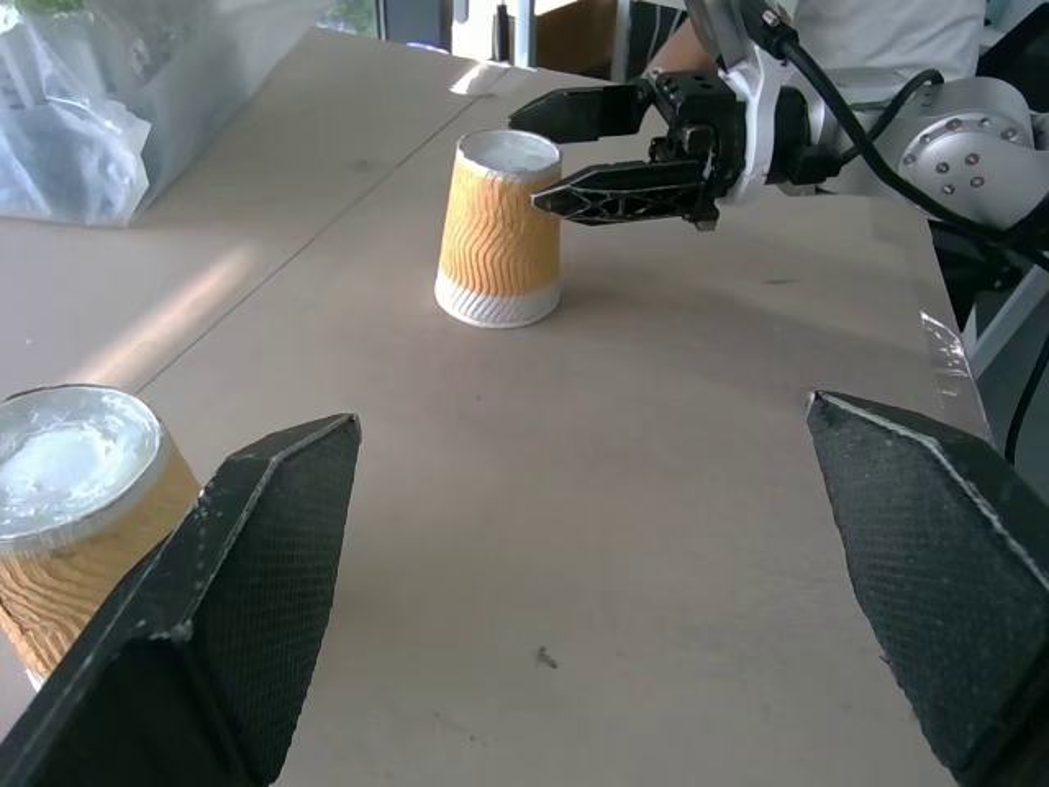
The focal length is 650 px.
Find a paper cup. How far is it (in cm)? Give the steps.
Location: (500, 246)
Opposite edges: (497, 130), (497, 327)
Span in the image = 327 - 130 = 197 px
Real span ≈ 9.9 cm
Distance = focal length · real span / span in the image = 650 · 9.9 / 197 = 32.7 cm
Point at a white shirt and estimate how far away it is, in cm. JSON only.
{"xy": [905, 36], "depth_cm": 76.5}
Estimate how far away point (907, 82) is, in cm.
30.9
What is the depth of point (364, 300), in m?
0.36
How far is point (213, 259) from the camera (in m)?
0.38
